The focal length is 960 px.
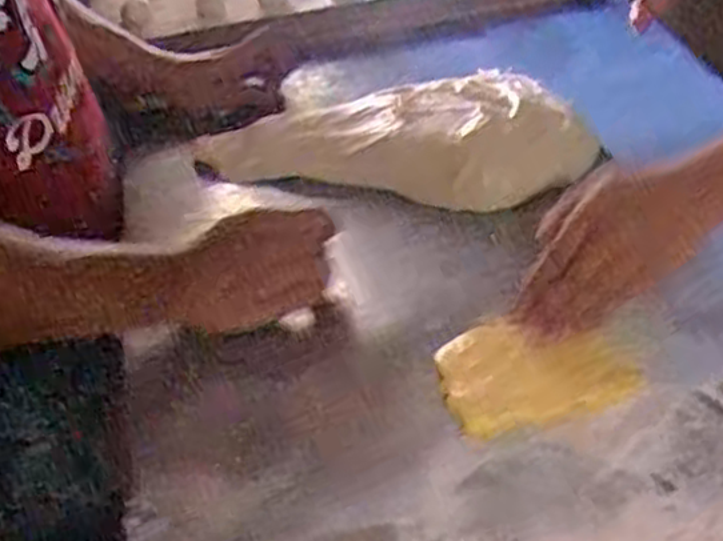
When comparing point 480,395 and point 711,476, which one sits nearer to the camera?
point 711,476

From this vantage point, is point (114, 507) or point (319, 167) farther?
point (319, 167)

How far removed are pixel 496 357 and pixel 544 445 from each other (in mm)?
84

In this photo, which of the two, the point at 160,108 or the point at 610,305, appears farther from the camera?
the point at 160,108

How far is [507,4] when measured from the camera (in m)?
1.179

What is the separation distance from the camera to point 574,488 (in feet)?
2.028

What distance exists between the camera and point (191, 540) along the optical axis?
2.062 ft

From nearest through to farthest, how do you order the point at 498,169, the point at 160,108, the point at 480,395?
the point at 480,395
the point at 498,169
the point at 160,108

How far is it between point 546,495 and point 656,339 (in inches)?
6.49

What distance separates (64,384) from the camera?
26.49 inches

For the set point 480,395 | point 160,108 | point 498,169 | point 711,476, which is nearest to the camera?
point 711,476

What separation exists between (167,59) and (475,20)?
1.239 feet

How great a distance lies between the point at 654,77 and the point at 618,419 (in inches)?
27.17

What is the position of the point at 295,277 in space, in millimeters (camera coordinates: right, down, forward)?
(-53, 6, 789)

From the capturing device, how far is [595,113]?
1241 mm

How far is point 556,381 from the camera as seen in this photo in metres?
0.687

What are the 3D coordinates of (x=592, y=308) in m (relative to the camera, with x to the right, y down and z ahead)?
(0.178, 0.029, 0.725)

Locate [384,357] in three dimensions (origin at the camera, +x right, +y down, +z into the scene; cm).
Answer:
(1.9, 6.9, 75.7)

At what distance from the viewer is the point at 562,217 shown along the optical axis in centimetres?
73.6

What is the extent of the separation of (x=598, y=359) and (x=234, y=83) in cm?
63.0

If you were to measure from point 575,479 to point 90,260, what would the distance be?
0.383m

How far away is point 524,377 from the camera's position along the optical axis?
0.690 m

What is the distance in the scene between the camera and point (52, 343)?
71.7cm
